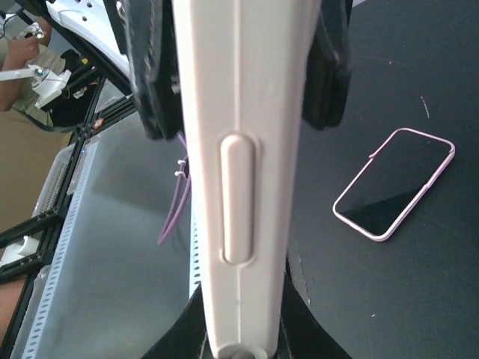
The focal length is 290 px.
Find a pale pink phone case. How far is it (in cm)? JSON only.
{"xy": [379, 238], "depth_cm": 33.1}
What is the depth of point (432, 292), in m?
0.29
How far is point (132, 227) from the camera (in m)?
0.57
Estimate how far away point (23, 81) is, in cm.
122.7
